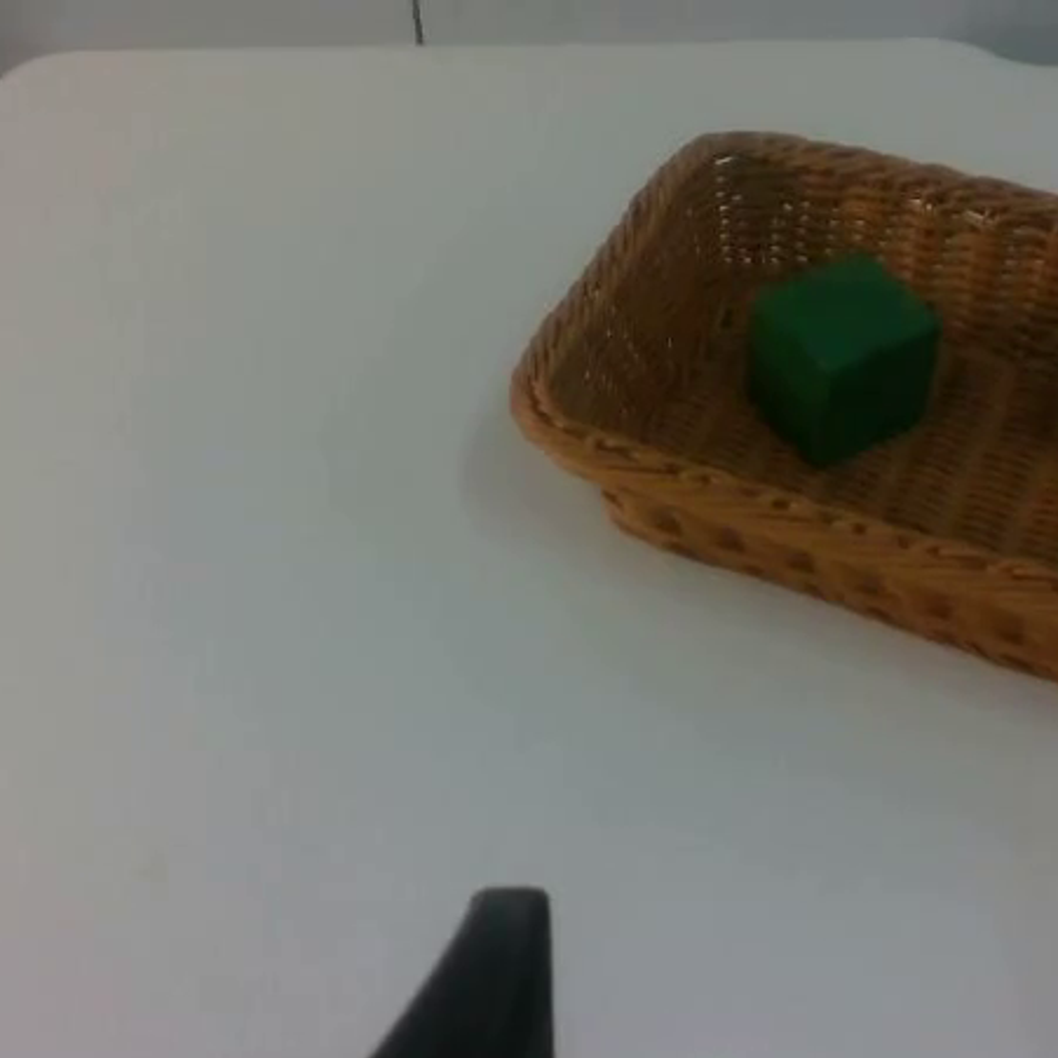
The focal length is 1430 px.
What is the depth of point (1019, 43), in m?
0.74
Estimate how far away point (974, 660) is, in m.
0.49
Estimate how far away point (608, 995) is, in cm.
41.2
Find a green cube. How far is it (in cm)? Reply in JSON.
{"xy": [841, 334], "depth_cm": 50.0}
